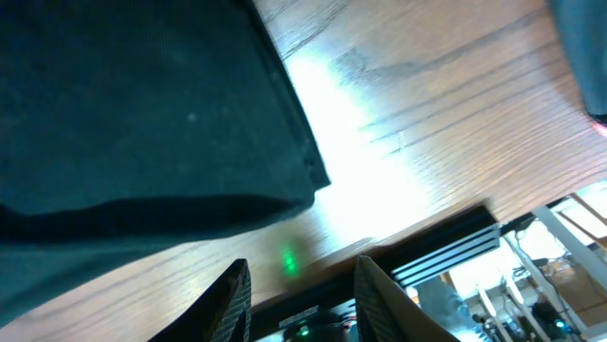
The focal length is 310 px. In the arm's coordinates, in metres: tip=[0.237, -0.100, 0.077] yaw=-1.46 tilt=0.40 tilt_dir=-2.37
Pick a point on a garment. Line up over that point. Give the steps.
Garment: at (161, 156)
Where the gripper would land: (258, 122)
Offset right in the picture ≈ -0.052 m
Offset up in the picture ≈ -0.014 m
Picture right, in the arm's axes = (cos(yaw), sin(yaw)) = (cos(-1.46), sin(-1.46)) = (0.111, -0.994)
Picture up, in the arm's axes = (-sin(yaw), cos(yaw)) = (0.994, 0.111)
Move = offset right · picture right + offset up · picture up = -0.052 · (0.111, -0.994) + (-0.014) · (0.994, 0.111) = (-0.020, 0.050) m
New position = tip + move = (0.237, -0.100) + (-0.020, 0.050) = (0.217, -0.050) m
Length of the move = √((-0.020)² + 0.050²) = 0.054 m
Lined up before the move (within 0.02 m)? 0.054 ≥ 0.02, so no
